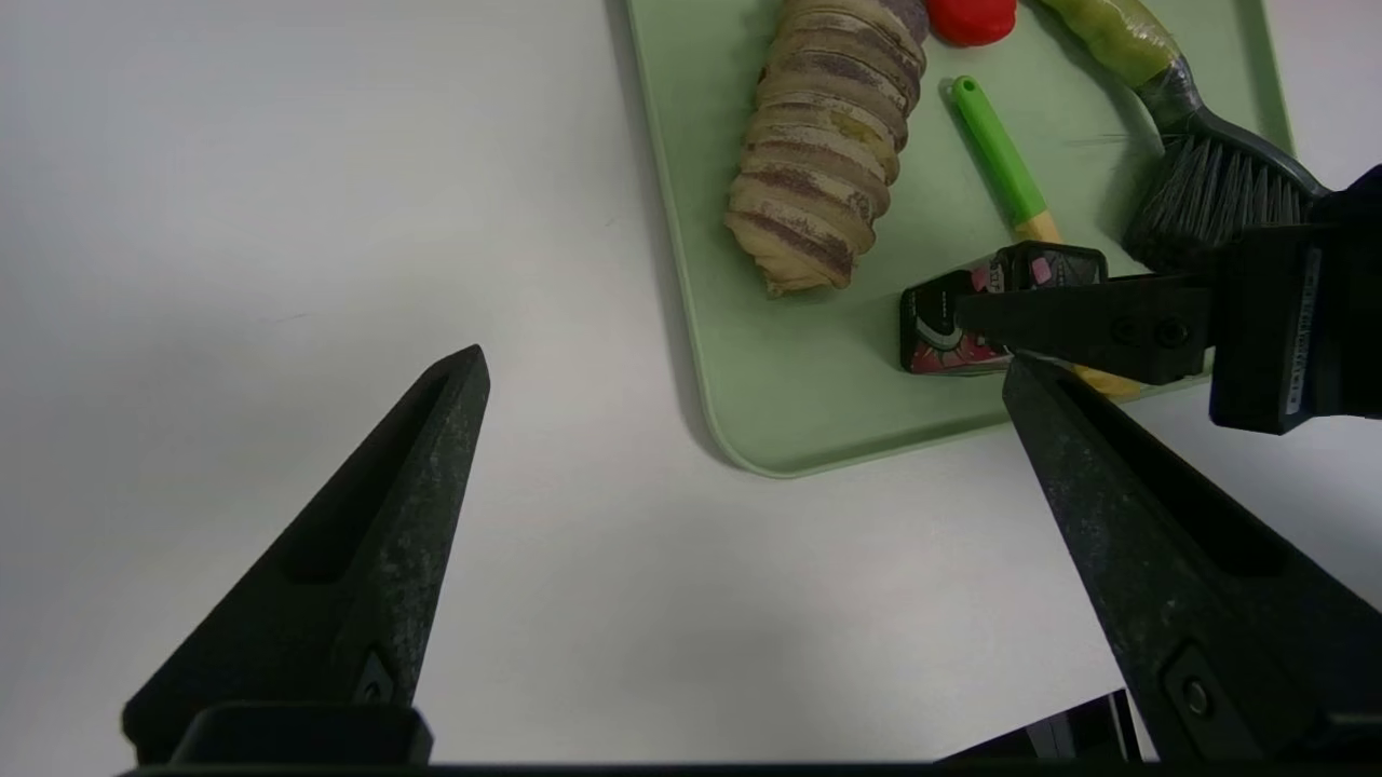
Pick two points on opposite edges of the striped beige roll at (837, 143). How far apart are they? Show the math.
Actual span ≈ 6.4 cm
Opposite edges: (748, 120), (898, 160)
Apparent span = sqrt((898 - 748)^2 + (160 - 120)^2) = 155 px
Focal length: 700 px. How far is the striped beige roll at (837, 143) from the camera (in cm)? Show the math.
Distance from the camera = focal length * actual span / apparent span = 700 * 6.4 / 155 = 28.9 cm
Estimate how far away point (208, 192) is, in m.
0.248
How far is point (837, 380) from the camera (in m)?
0.311
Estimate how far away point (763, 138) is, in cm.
28.0
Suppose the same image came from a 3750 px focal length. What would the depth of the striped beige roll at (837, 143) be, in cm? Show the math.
Distance from the camera = focal length * actual span / apparent span = 3750 * 6.4 / 155 = 154.8 cm
